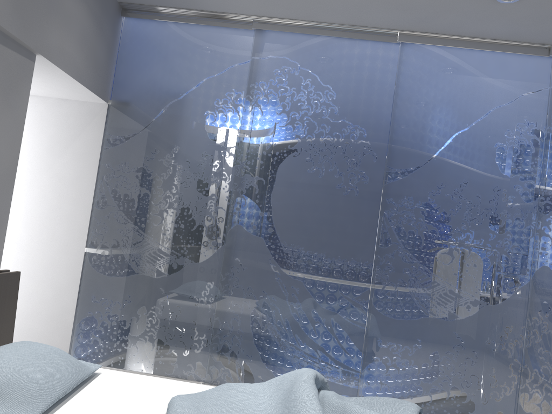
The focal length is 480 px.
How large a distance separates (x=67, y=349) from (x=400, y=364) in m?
2.40

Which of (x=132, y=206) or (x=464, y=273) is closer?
(x=464, y=273)

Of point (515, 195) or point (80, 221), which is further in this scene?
point (80, 221)

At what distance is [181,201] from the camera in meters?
3.52

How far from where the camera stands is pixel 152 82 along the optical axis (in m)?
3.60

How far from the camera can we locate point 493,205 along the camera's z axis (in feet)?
10.9

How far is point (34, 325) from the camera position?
140 inches

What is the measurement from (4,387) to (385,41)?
10.2 ft

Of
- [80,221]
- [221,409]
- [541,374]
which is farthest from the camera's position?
[80,221]

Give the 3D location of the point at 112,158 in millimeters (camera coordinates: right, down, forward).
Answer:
(-1225, -361, 3580)

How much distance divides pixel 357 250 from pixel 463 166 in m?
0.95

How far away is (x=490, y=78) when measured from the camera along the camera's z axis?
338 centimetres

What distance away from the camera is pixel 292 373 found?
7.26 feet

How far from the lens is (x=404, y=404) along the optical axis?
2095 millimetres

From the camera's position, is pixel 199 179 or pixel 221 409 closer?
pixel 221 409

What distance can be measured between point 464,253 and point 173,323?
2114 millimetres

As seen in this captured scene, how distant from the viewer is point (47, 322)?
355 centimetres

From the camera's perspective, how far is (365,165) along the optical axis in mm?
3419

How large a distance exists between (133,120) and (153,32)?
0.69 m

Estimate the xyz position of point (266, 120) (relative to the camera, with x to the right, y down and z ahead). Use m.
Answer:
(-0.07, -0.63, 3.49)

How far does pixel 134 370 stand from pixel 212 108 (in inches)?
78.7

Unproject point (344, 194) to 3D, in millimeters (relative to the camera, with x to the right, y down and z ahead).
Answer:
(487, -91, 3415)

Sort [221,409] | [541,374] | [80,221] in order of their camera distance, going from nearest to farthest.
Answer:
[221,409] < [541,374] < [80,221]
